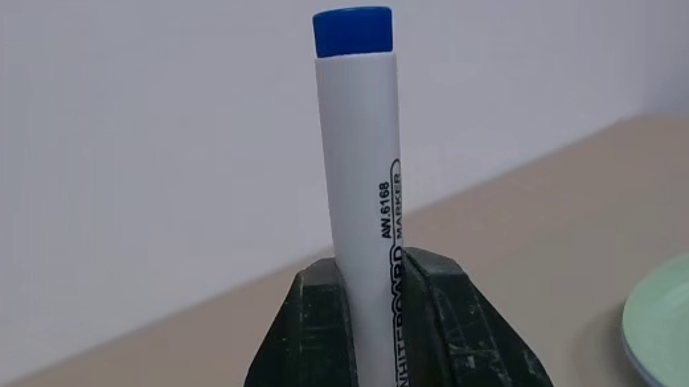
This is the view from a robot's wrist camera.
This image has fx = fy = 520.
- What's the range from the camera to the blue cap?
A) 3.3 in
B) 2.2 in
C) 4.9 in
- A) 3.3 in
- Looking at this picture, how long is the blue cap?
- 0.5 in.
